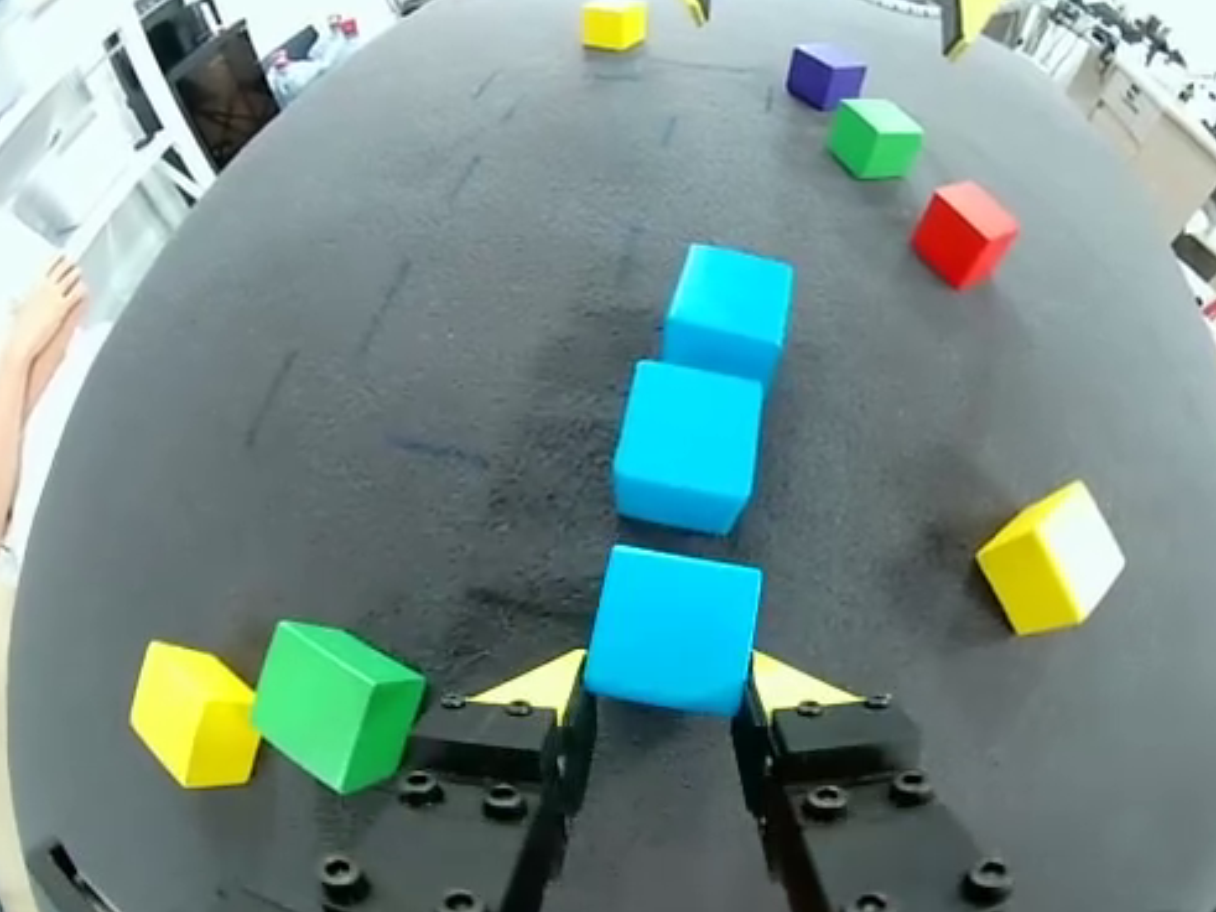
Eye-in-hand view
- Identify whichever of the yellow cube at <1053, 561> and the green cube at <877, 140> lies farther from the camera.
A) the yellow cube
B) the green cube
- B) the green cube
- What's the minimum gripper opening that fits around the gripped blue cube at <674, 620>?
A) 107 millimetres
B) 56 millimetres
C) 206 millimetres
D) 29 millimetres
- D) 29 millimetres
- What is the distance between the camera and the gripped blue cube at <674, 620>?
A) 45 millimetres
B) 93 millimetres
- B) 93 millimetres
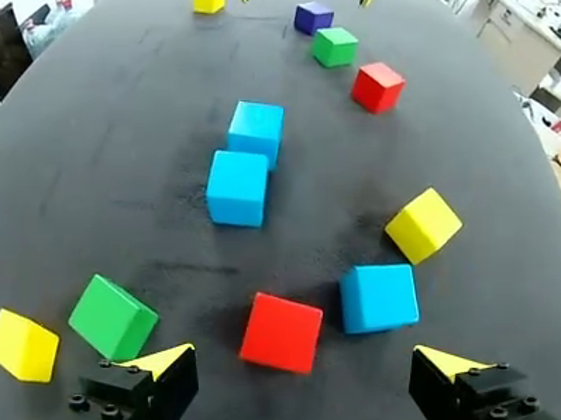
- Identify whichever of the yellow cube at <424, 224> and the red cube at <284, 327> lies farther from the camera.
A) the red cube
B) the yellow cube
- B) the yellow cube
- What's the minimum gripper opening that fits around the red cube at <284, 327>?
A) 276 millimetres
B) 133 millimetres
C) 64 millimetres
D) 31 millimetres
- D) 31 millimetres
- What is the distance between the camera and the gripped blue cube at <237, 179>?
A) 151 millimetres
B) 301 millimetres
- A) 151 millimetres
